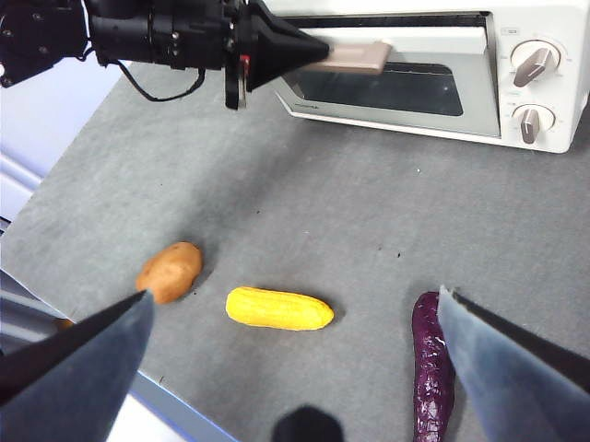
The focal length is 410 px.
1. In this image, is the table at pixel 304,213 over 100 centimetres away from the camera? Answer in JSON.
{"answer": false}
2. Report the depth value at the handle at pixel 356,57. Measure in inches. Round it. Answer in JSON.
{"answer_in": 15}
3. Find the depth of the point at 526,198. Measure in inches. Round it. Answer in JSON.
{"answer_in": 18}
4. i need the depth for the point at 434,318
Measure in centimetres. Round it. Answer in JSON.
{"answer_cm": 39}
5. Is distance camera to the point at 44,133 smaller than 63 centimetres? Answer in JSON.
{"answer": false}
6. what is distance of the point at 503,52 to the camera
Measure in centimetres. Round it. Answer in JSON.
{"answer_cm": 35}
